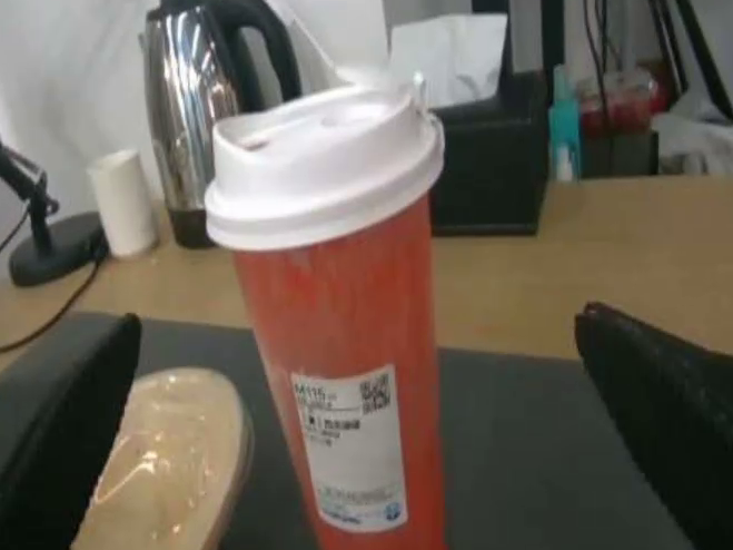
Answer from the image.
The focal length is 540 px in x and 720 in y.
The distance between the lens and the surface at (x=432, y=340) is 21.8 cm.
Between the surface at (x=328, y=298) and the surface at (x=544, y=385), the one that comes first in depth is the surface at (x=328, y=298).
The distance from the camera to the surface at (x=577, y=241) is 52.4 cm.
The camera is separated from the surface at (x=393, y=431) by 20.7 cm.
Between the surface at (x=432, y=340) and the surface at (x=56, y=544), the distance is 15.6 cm.
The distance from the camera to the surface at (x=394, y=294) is 18.8 cm.
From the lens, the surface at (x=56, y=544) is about 8.3 cm away.
